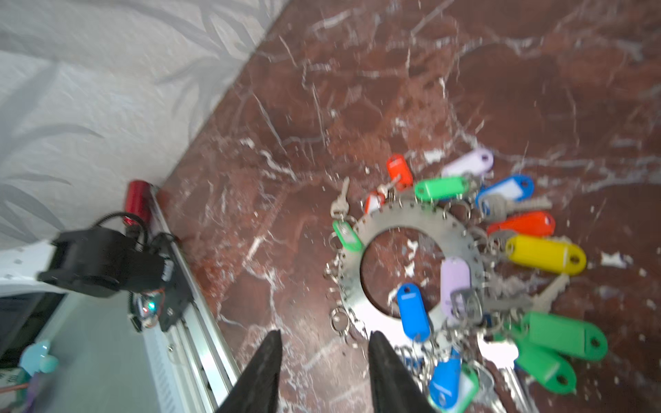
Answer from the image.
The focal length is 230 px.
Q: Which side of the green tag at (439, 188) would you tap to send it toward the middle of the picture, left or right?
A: Right.
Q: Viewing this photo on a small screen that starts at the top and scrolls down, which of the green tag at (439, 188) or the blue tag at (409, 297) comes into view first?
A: The green tag.
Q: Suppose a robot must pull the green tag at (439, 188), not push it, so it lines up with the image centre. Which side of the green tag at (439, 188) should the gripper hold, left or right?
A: Left.
